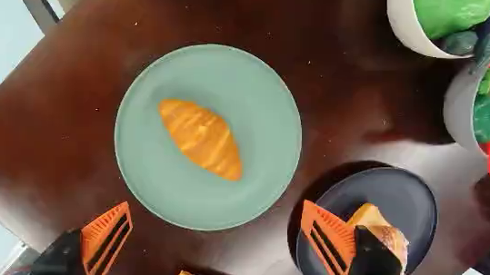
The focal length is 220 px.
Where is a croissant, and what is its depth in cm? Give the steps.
Position in the image: (200, 132)
Opposite edges: (158, 109), (240, 160)
Span in pixels = sqrt((240 - 158)^2 + (160 - 109)^2) = 97 px
Real span ≈ 12.6 cm
Distance = focal length * real span / span in pixels = 220 * 12.6 / 97 = 28.6 cm
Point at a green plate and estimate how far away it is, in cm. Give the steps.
Position in the image: (220, 77)
Opposite edges: (142, 203), (274, 71)
Span in pixels = sqrt((274 - 142)^2 + (203 - 71)^2) = 187 px
Real span ≈ 25.9 cm
Distance = focal length * real span / span in pixels = 220 * 25.9 / 187 = 30.5 cm
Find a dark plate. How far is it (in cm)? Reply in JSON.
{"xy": [404, 198], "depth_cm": 36.3}
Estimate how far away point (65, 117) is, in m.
0.292
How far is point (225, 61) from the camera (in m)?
0.279
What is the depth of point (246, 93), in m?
0.297
